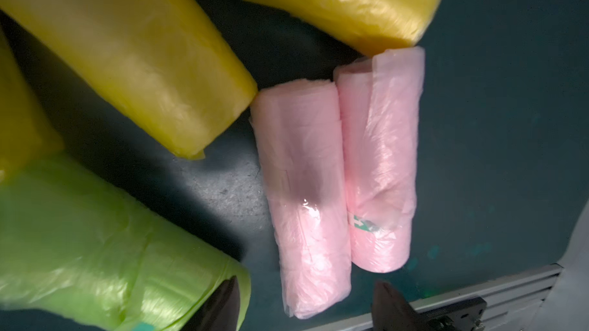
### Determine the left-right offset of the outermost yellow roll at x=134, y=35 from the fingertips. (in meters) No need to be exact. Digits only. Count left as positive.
0.06

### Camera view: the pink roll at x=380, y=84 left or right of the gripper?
right

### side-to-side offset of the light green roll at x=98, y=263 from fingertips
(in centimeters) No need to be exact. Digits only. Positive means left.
9

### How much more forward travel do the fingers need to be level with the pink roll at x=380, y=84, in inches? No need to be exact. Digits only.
2

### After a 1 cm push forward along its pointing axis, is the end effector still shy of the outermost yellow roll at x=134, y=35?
Yes.

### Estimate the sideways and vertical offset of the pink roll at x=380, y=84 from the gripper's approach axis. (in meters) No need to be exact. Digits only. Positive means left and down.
-0.04, -0.08

